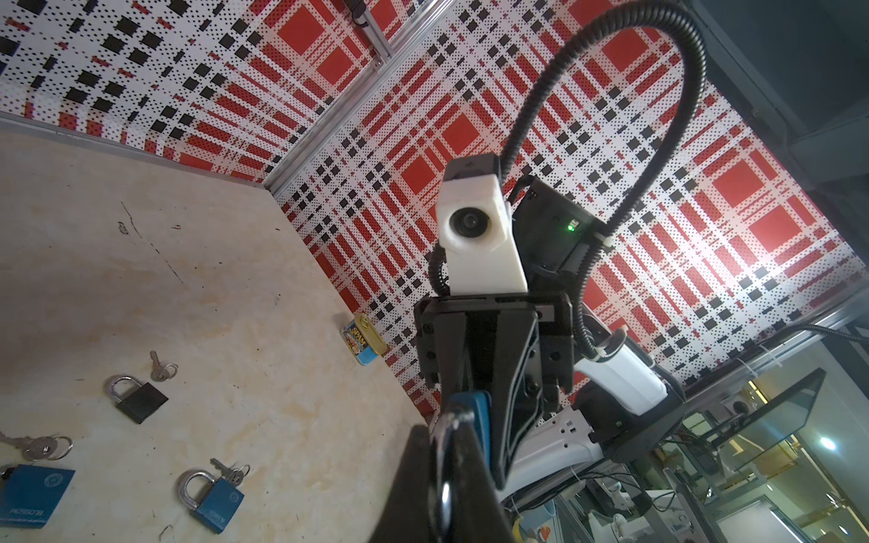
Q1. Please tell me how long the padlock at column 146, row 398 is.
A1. 5.4 cm.

